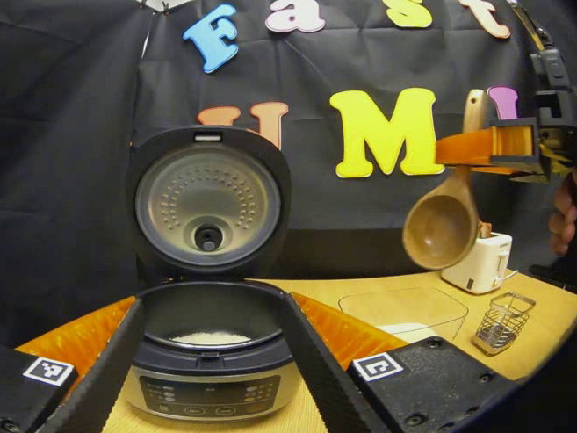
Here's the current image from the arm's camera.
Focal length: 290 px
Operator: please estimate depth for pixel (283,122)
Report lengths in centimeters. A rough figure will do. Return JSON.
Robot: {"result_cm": 79}
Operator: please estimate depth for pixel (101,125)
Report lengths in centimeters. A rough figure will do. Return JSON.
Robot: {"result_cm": 74}
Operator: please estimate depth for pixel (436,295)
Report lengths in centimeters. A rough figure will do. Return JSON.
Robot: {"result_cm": 60}
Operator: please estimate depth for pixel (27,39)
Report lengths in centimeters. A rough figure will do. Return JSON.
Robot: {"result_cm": 39}
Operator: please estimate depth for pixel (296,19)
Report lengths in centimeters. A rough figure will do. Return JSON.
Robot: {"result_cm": 74}
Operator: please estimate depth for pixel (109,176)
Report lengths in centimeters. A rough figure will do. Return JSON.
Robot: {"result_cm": 80}
